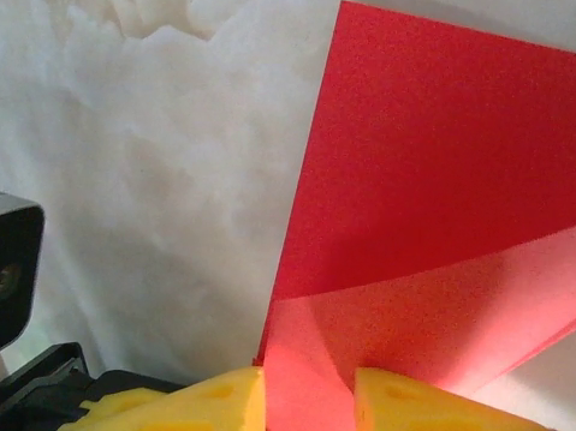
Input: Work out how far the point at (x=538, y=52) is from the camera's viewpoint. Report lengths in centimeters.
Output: 8.1
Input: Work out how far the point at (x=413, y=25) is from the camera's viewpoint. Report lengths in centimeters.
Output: 9.2
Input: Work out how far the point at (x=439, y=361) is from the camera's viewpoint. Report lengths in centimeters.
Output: 9.9
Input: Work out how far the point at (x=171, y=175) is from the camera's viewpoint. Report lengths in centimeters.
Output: 14.6
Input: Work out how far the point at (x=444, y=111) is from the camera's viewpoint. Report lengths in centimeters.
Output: 9.1
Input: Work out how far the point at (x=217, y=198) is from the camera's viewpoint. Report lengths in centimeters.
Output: 13.6
